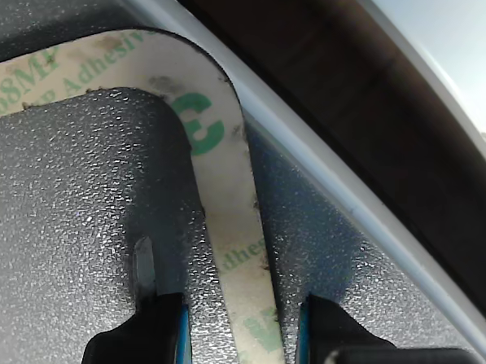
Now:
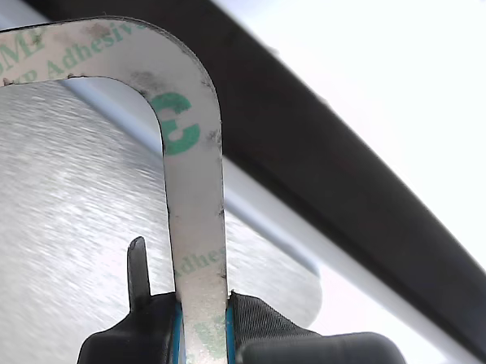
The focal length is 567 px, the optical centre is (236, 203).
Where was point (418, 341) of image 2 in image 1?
out of view
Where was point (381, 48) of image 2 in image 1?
out of view
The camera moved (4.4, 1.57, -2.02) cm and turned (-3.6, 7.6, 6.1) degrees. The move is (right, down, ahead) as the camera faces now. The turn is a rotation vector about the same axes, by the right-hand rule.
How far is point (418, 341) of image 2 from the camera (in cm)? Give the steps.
Same point in image 1: out of view, so can't triangulate
Depth by eye ≈ 20.7 cm
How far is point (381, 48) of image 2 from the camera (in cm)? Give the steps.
Same point in image 1: out of view, so can't triangulate
Depth by eye ≈ 18.0 cm
